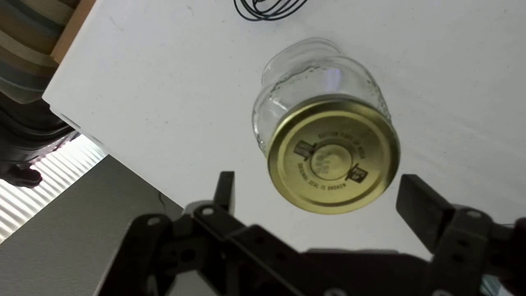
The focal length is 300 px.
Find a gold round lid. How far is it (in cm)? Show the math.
Position in the image: (333, 154)
Endpoints: (276, 127), (389, 183)
Size in pixels = √((389 − 276)² + (183 − 127)²) = 126 px
Actual size ≈ 6.4 cm
Distance from the camera = focal length × actual size ÷ size in pixels = 300 × 6.4 ÷ 126 = 15.2 cm
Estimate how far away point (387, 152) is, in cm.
14.5
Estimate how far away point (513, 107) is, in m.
0.307
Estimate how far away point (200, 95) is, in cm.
33.0
